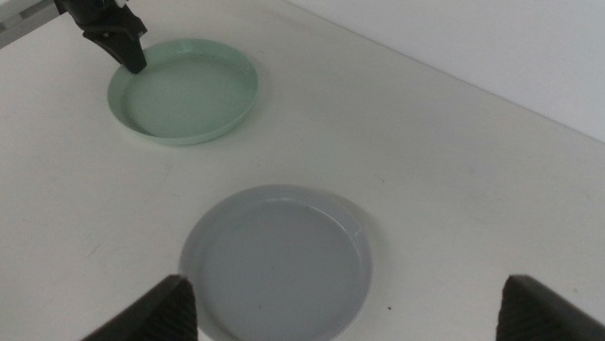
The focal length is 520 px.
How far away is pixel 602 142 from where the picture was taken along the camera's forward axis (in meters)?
0.617

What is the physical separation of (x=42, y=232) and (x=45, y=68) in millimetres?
261

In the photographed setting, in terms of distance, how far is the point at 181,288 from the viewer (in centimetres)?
10.5

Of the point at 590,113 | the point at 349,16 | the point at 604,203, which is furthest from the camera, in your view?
the point at 349,16

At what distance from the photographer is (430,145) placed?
2.003ft

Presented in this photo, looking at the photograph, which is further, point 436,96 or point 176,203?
point 436,96

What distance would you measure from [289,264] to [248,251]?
0.148 ft

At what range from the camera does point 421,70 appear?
0.686 metres

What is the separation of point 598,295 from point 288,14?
1.752 feet

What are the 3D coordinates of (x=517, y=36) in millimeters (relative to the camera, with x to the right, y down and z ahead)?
(256, -160, 609)

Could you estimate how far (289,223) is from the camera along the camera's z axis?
0.545m

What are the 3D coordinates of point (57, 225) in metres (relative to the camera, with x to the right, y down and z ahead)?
(-0.259, 0.059, 0.563)

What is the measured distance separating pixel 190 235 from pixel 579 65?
0.472 meters

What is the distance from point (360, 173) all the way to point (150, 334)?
0.506 meters

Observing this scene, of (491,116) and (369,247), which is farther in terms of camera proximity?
(491,116)

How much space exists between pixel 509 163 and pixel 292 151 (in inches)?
10.00

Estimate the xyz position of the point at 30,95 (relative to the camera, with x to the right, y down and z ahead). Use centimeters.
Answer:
(-34.8, -9.6, 68.0)

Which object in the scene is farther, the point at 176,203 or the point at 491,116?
the point at 491,116

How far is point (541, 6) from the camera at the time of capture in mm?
570

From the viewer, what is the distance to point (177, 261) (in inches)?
20.82

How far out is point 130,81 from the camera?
2.222 ft

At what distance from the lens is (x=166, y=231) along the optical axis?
55.2 cm

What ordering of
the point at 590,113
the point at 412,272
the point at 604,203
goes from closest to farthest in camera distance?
the point at 412,272 → the point at 604,203 → the point at 590,113
